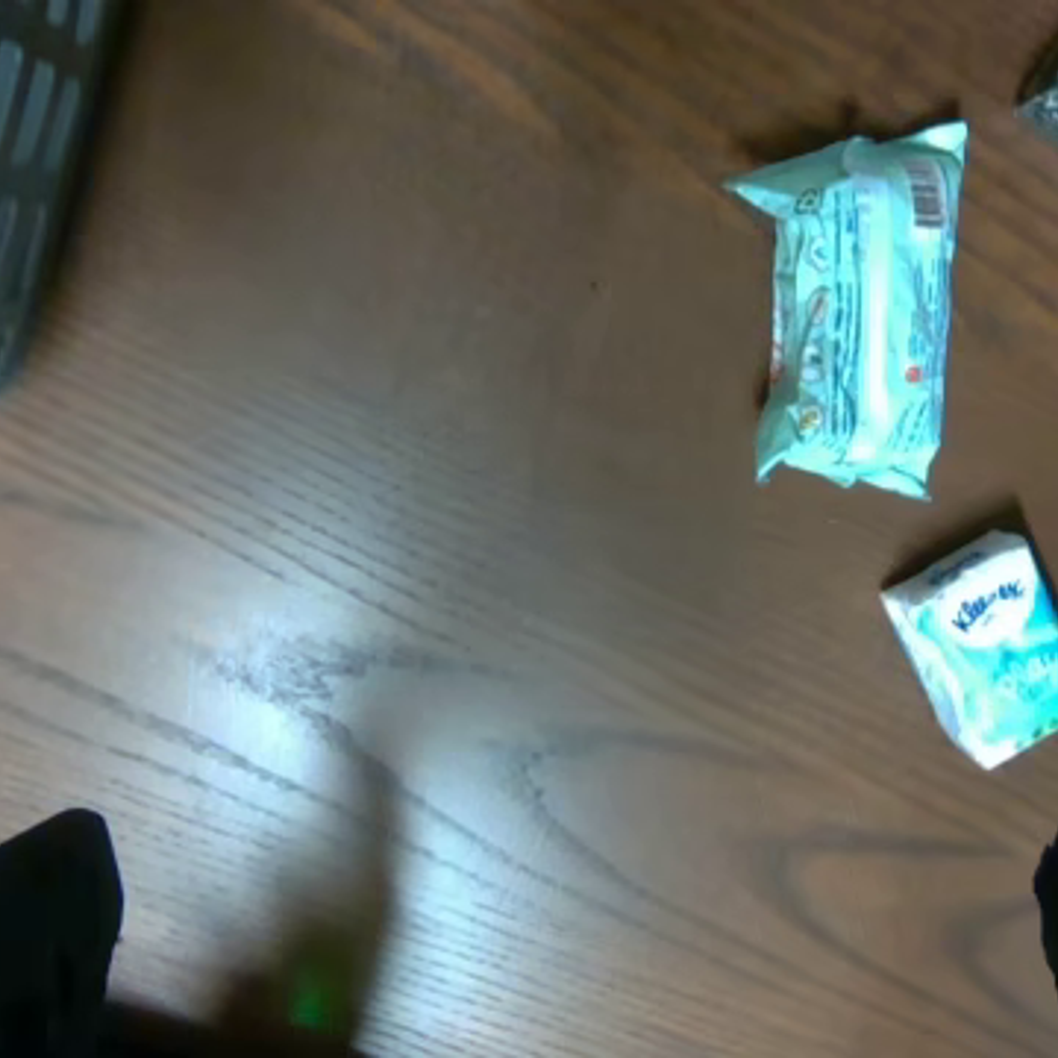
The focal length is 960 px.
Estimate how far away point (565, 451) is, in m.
0.34
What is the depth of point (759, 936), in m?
0.40
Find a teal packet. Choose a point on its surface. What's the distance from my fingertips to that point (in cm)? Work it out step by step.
Where the fingertips would meet: at (563, 869), depth ≈ 9.5 cm
Teal packet: at (853, 201), depth ≈ 30.0 cm
Forward = object depth - fingertip depth = 30.0 - 9.5 = 20.5 cm
Right of the fingertips ≈ 8.9 cm
Down from the fingertips ≈ -13.8 cm
Distance = √(forward² + right² + down²) = √(20.5² + 8.9² + (-13.8)²) = 26.3 cm
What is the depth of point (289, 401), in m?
0.33
